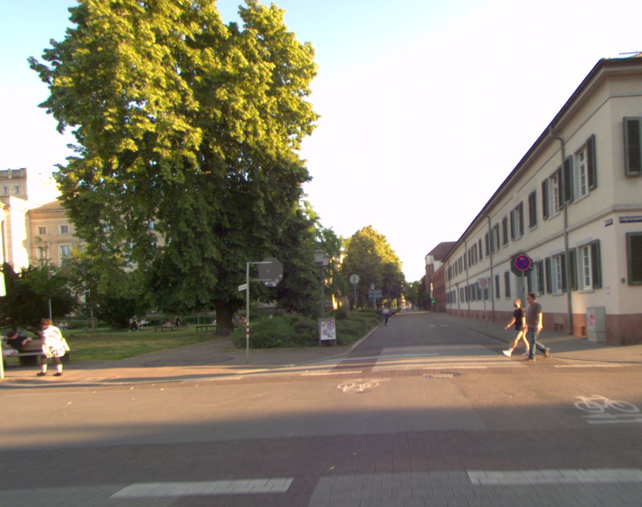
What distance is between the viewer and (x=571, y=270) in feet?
46.9

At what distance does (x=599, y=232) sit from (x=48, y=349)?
1706cm

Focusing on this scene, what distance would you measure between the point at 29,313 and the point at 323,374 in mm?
23127

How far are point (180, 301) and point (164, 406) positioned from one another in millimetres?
15222

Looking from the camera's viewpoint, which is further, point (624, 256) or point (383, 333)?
point (383, 333)

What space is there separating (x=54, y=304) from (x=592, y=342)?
28901mm

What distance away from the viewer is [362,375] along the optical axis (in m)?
9.78

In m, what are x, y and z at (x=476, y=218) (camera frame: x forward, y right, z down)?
(32.08, 12.75, -2.88)

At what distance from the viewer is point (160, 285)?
2494cm

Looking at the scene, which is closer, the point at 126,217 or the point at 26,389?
the point at 26,389

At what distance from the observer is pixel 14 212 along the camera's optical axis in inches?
2656

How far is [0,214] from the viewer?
66.5 meters

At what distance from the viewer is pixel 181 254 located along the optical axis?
960 inches

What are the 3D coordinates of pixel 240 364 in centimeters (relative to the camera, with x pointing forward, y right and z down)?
(1351, -250, 367)

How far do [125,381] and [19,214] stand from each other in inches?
2675

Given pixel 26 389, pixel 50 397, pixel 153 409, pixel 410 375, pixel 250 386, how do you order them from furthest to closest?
pixel 26 389 > pixel 50 397 > pixel 250 386 > pixel 410 375 > pixel 153 409

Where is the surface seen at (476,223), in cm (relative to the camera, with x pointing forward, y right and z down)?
(3318, 1320, -255)

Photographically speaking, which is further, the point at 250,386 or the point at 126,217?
the point at 126,217

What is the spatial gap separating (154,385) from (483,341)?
42.8ft

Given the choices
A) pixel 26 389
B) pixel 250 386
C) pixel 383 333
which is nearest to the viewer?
pixel 250 386

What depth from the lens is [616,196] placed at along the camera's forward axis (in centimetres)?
1135

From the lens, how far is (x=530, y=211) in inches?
766

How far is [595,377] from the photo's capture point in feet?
24.3
